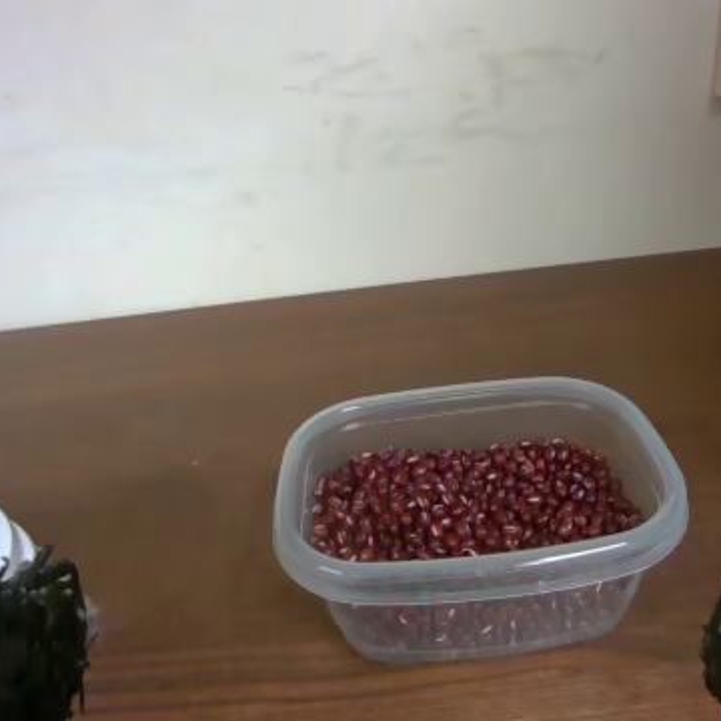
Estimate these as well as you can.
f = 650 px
Input: Please work out how wide the bowl located at x=443, y=609 is. In cm, please. No need to be exact.
Output: ~15 centimeters
Input: What distance separates the bowl located at x=443, y=609 from the camera, in cm? No need to be exact.
Output: ~24 centimeters
